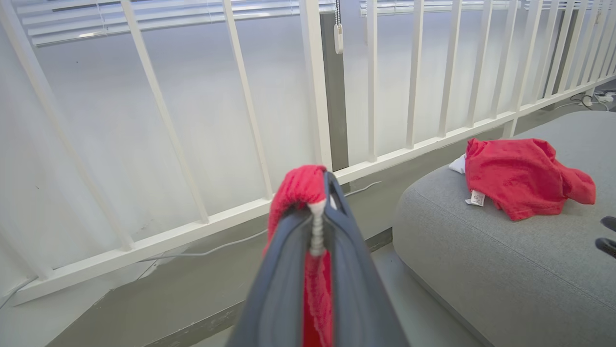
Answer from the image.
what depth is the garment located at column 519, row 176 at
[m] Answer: 0.44
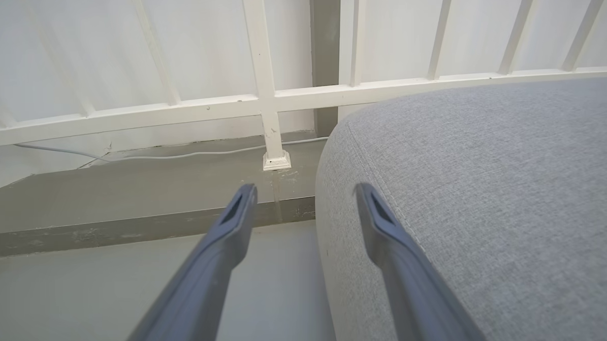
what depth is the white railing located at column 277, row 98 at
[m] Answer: 0.55
